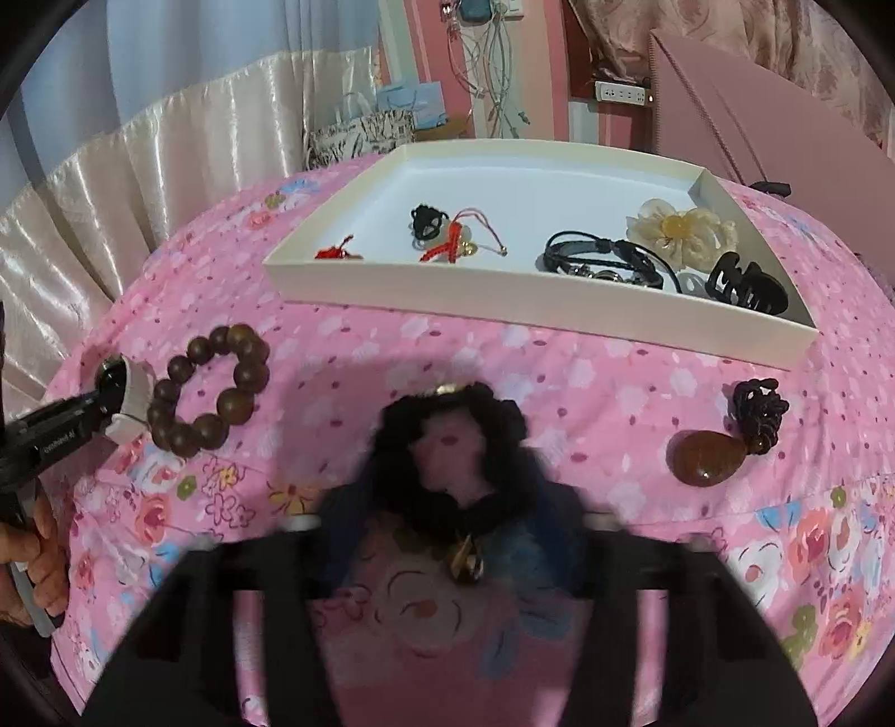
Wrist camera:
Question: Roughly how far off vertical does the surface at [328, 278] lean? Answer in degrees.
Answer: 0

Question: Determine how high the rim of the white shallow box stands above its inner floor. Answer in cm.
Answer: 3

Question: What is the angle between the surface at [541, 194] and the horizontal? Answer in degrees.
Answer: 3

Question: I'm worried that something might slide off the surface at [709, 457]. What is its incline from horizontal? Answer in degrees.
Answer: 3

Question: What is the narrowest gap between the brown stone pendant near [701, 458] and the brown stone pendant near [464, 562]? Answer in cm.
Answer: 8

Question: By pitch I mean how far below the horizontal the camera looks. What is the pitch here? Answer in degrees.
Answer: 48

